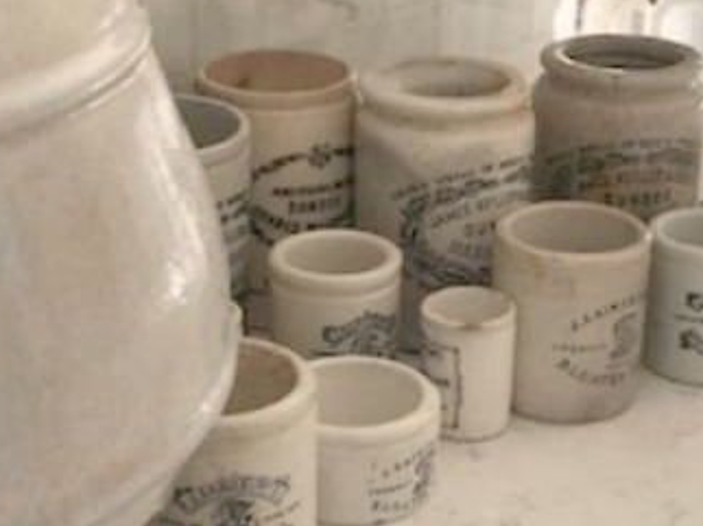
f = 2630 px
The crackled glaze jar at 442,166 is approximately 2.9 inches in width.
The longest measurement of the crackled glaze jar at 442,166 is around 4.8 inches.
Seen from the camera, the miniature stoneware cup at 241,498 lies at a depth of 37.2 inches.
